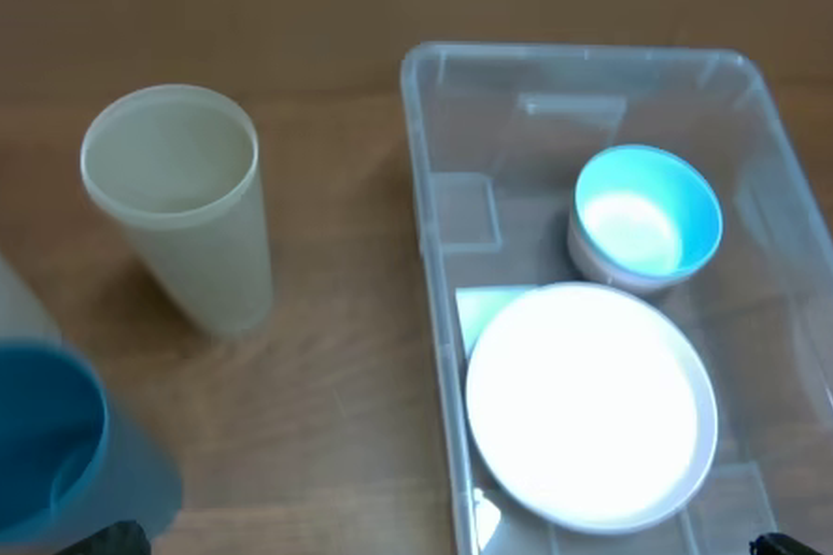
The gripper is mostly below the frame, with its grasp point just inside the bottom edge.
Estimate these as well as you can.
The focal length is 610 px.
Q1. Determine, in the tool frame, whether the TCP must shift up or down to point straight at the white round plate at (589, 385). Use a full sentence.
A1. For pointing at the white round plate at (589, 385), the required vertical shift in the tool frame is down.

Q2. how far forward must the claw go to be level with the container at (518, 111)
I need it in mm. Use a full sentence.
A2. For the fingertips to be even with the container at (518, 111), the arm must advance 433 millimeters.

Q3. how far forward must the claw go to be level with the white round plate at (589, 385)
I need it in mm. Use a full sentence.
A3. For the fingertips to be even with the white round plate at (589, 385), the arm must advance 326 millimeters.

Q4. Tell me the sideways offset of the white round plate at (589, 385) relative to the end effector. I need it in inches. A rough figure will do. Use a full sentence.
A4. Measured left/right from the fingertips, the white round plate at (589, 385) sits 4 inches to the right.

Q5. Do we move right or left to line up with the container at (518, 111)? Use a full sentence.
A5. The side of the gripper that the container at (518, 111) is on is the right.

